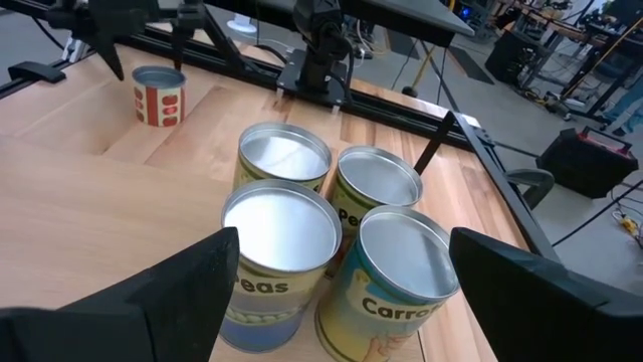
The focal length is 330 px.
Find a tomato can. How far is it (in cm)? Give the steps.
Pixel: (159, 80)
Edge pixels: (159, 66), (159, 126)
Size in pixels = 126 - 66 = 60 px
Real size ≈ 7.8 cm
Depth = focal length * real size / size in pixels = 330 * 7.8 / 60 = 42.9 cm
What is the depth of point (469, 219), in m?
0.48
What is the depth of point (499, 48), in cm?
371.6
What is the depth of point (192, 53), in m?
0.58
